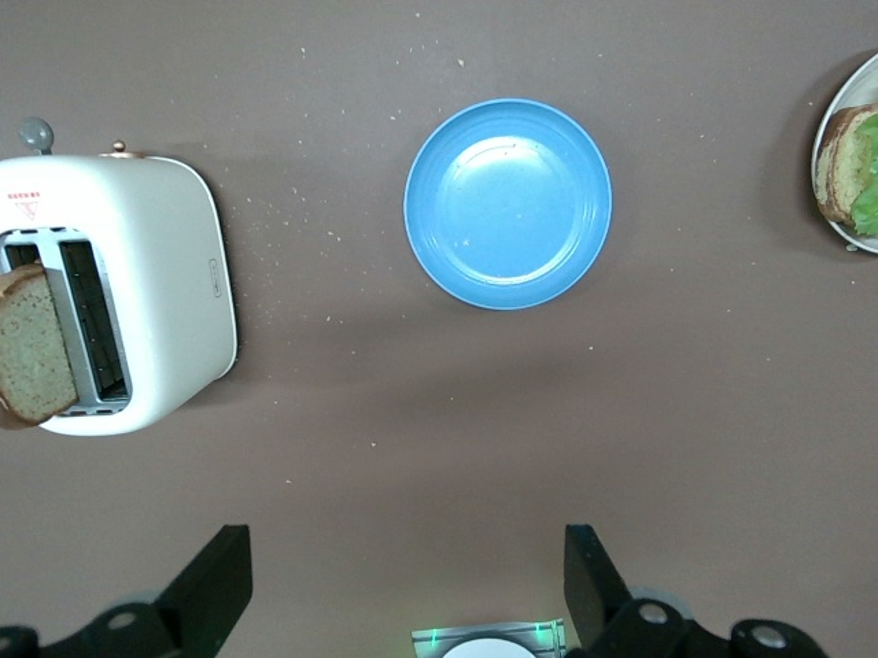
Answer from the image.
1. Homework: given the wrist camera view, must the robot's hand move up or down to point directly at the blue plate @ column 508, row 204?
up
2. vertical offset of the toaster @ column 120, row 225 from the tool axis in the end effector's frame in centimeters? Number only. Positive means down.
-12.3
3. For alignment with the toaster @ column 120, row 225, is a left correction of the hand required? Answer yes or no.
yes
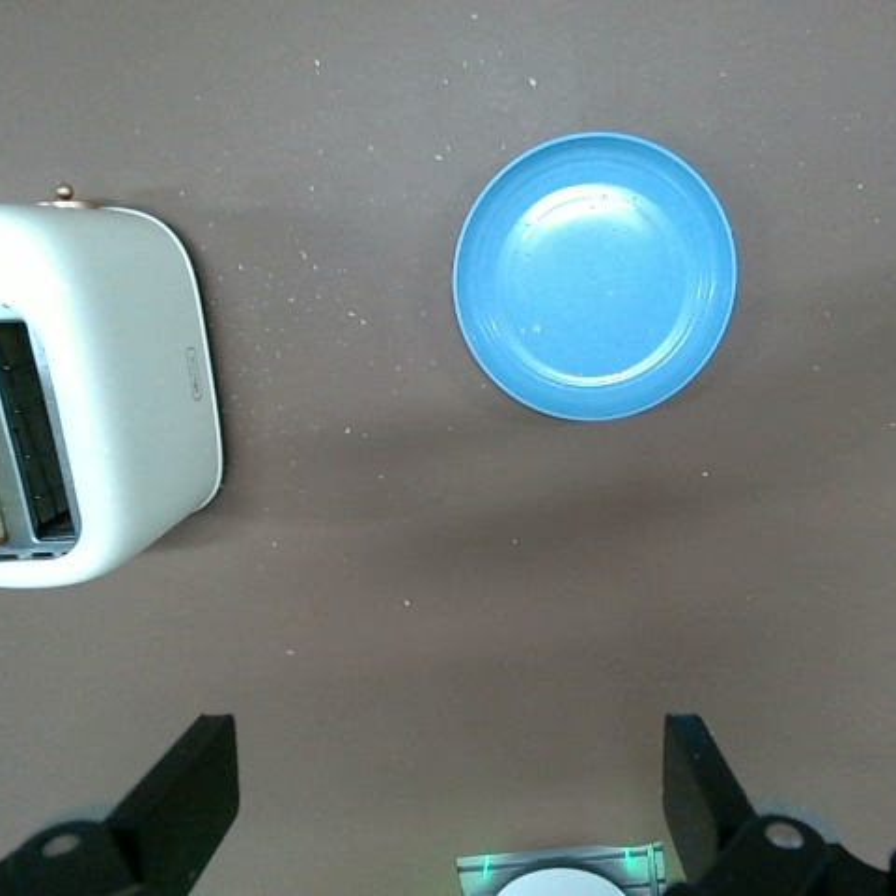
4. Homework: given the wrist camera view, must the robot's hand move up or down to point directly at the toaster @ column 64, row 297?
up
5. vertical offset of the blue plate @ column 594, row 284 from the tool axis in the end effector's frame in centimeters? Number only. Use signs: + is down.
-15.4
6. For alignment with the blue plate @ column 594, row 284, is a left correction of the hand required? Answer yes or no.
no
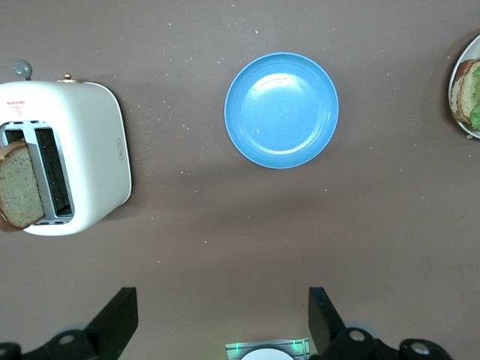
7. Homework: given the wrist camera view, must the robot's hand move up or down to point directly at the blue plate @ column 282, row 99?
up
8. vertical offset of the toaster @ column 67, row 119 from the tool axis in the end effector's frame in centimeters? Number only. Use signs: + is down.
-12.8
9. For alignment with the toaster @ column 67, row 119, is a left correction of the hand required? Answer yes or no.
yes
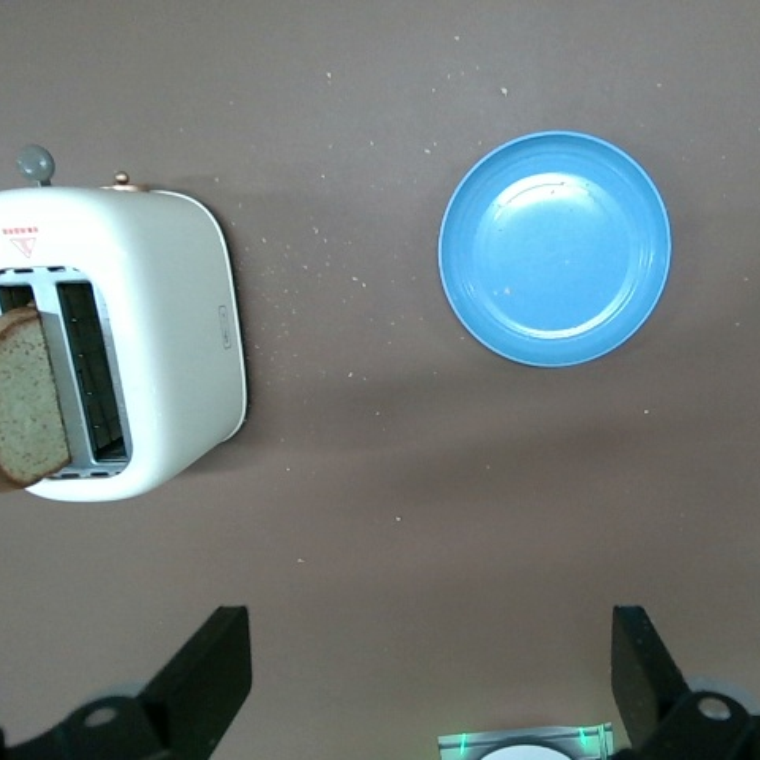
10. Homework: given the wrist camera view, must the robot's hand move up or down to point directly at the blue plate @ column 556, row 233?
up
11. vertical offset of the toaster @ column 124, row 268 from the tool axis in the end effector's frame in centimeters? Number only. Use signs: + is down.
-11.9
12. For alignment with the toaster @ column 124, row 268, is a left correction of the hand required? Answer yes or no.
yes
